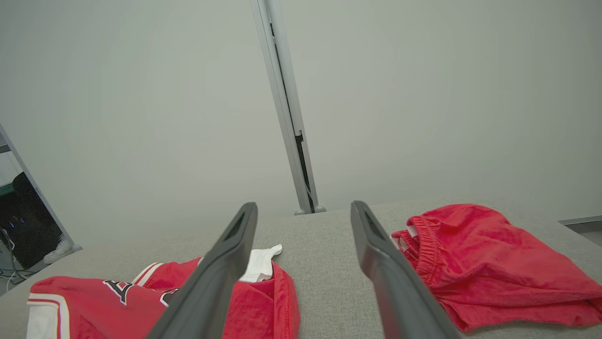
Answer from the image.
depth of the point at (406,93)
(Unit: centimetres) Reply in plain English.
Looking through the camera, the point at (406,93) is about 62.3 cm away.
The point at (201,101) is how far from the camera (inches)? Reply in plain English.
Relative to the camera, the point at (201,101) sits at a depth of 26.9 in.
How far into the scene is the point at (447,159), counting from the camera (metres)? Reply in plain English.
The distance from the camera to the point at (447,159) is 0.671 m.
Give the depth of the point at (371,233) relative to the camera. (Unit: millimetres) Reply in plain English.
The range from the camera to the point at (371,233) is 88 mm.
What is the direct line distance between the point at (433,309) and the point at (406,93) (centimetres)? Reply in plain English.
The straight-line distance between the point at (433,309) and the point at (406,93) is 67.9 cm.
